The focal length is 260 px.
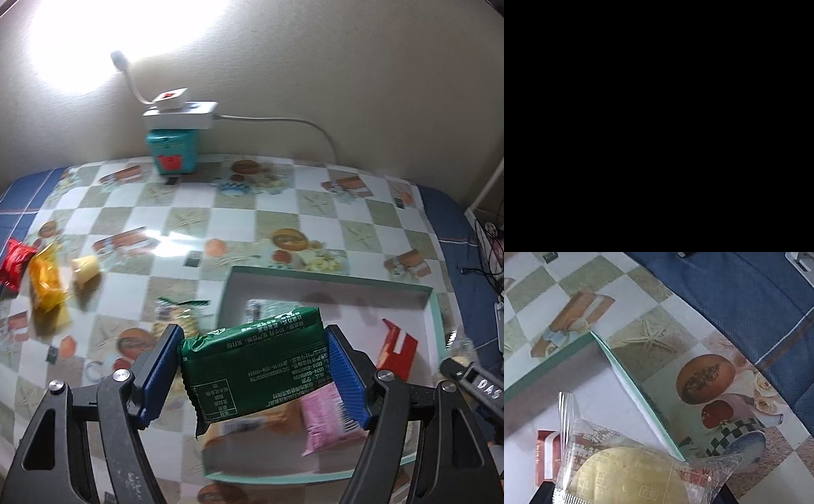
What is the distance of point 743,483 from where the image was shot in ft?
0.561

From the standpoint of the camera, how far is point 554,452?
0.169m

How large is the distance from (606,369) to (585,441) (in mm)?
129

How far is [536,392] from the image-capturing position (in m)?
0.215

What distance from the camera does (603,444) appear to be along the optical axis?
0.098 meters

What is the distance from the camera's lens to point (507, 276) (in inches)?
12.34

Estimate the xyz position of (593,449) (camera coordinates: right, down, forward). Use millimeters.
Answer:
(-26, 28, 96)

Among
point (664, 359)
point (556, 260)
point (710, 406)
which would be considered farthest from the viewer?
point (556, 260)

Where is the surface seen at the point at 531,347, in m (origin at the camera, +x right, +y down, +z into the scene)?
(-0.135, -0.036, 0.250)

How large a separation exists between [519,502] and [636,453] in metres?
0.159

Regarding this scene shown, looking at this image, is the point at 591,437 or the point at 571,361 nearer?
the point at 591,437

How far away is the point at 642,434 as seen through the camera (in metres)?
0.195

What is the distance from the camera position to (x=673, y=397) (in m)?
0.208

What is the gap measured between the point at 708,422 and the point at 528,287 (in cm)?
27.9

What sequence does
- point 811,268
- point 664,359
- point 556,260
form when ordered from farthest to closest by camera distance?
1. point 556,260
2. point 811,268
3. point 664,359

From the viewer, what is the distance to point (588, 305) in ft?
0.858

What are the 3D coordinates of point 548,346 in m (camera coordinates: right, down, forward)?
(-0.112, -0.035, 0.247)

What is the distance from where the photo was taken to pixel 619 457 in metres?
0.094

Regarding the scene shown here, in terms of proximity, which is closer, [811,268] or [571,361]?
[571,361]

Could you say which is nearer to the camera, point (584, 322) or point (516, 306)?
point (584, 322)

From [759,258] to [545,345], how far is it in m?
0.263

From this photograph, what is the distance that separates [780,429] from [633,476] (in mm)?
142

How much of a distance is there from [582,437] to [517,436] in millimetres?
148
